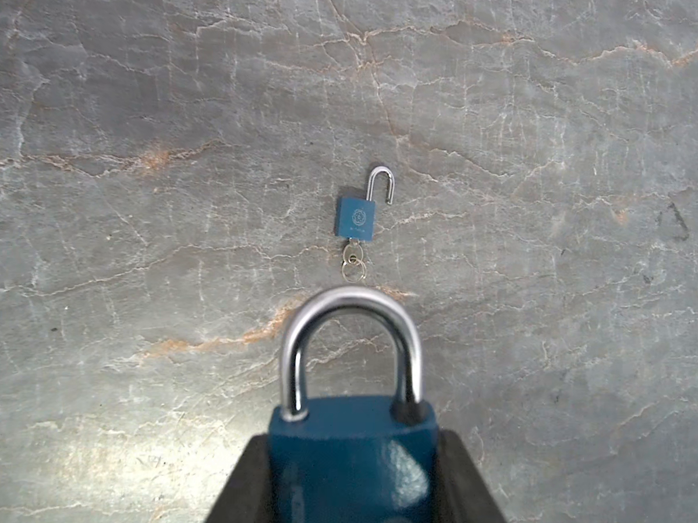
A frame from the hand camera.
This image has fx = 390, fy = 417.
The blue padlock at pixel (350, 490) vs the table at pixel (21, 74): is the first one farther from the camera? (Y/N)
N.
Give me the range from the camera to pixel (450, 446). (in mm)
About 86 millimetres.
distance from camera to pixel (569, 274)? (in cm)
About 33.6 centimetres.
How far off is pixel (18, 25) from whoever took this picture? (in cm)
About 19.1 centimetres.
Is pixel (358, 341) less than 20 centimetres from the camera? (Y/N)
N.
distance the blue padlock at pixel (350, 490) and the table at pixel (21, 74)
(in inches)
About 9.5 inches.
